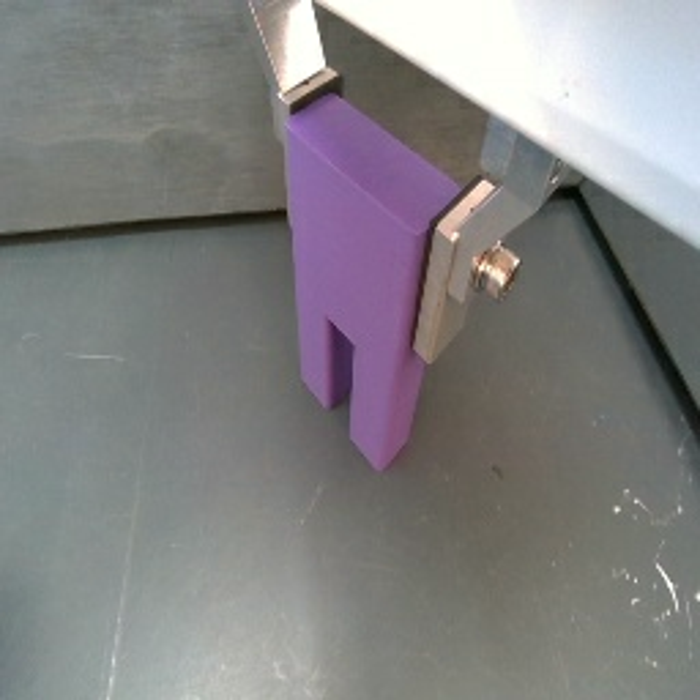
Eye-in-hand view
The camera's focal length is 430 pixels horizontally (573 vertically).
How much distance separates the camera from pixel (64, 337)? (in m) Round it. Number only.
0.22
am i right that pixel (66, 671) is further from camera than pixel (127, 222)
Nope.
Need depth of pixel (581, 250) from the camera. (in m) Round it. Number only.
0.25
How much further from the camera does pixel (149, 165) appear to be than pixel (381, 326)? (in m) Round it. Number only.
0.11
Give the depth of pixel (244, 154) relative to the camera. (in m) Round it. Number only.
0.25
